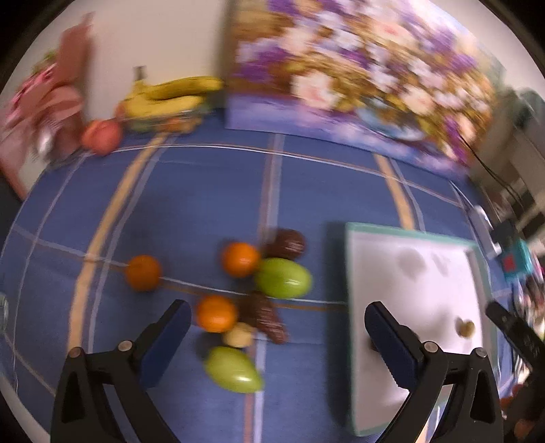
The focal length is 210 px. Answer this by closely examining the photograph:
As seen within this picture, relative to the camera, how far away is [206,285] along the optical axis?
0.203 metres

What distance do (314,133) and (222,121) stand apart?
18.1 cm

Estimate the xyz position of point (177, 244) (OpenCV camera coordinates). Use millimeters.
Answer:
(-112, 5, 221)

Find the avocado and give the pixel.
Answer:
(371,345)

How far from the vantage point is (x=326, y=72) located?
0.840 ft

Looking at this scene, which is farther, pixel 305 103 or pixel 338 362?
pixel 305 103

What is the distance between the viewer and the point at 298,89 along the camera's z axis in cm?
28.4

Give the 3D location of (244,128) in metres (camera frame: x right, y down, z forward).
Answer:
(-0.057, -0.203, 0.342)

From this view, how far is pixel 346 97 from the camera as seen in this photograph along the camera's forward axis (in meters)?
0.285

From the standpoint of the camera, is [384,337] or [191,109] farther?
[191,109]

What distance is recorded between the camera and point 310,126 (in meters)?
0.334

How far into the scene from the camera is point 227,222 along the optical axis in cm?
24.2

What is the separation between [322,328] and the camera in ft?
0.636

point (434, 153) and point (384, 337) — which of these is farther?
point (434, 153)

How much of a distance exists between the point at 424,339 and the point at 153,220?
0.370 m

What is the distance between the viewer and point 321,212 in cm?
26.3

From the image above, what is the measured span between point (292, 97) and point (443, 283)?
382 millimetres

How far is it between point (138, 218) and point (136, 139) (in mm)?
220
